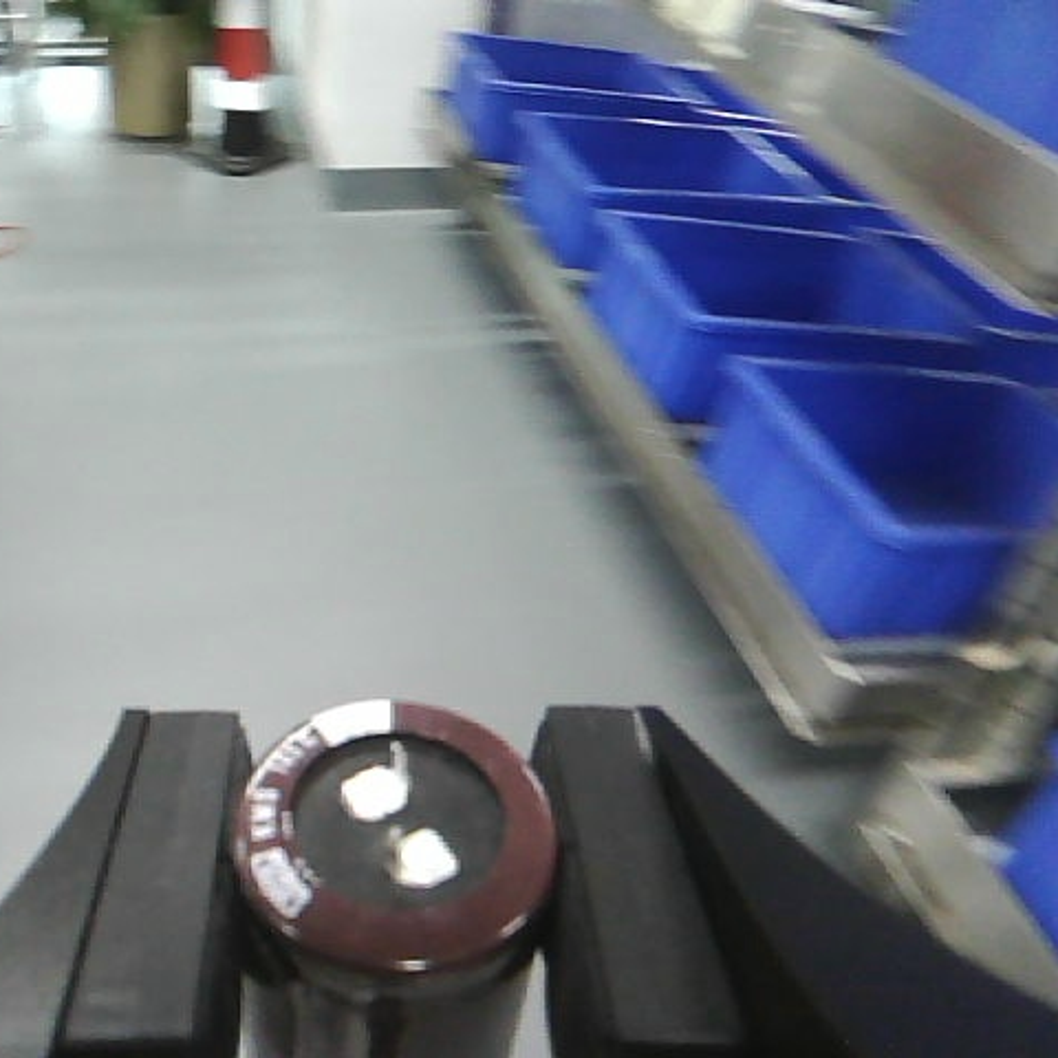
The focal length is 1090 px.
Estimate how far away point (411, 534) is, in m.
1.801
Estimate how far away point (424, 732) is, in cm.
11.6
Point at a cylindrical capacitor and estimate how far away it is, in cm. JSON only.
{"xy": [393, 827], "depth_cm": 10.9}
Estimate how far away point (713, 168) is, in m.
2.082
